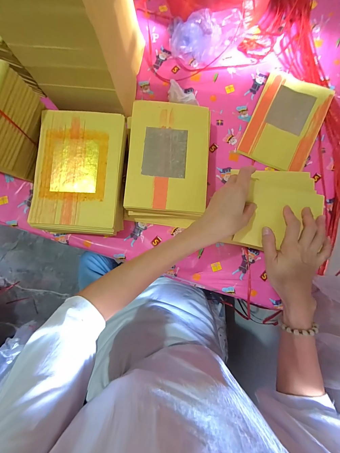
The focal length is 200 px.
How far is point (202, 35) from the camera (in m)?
0.439
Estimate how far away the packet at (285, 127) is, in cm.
46.7
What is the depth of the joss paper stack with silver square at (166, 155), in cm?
42.7
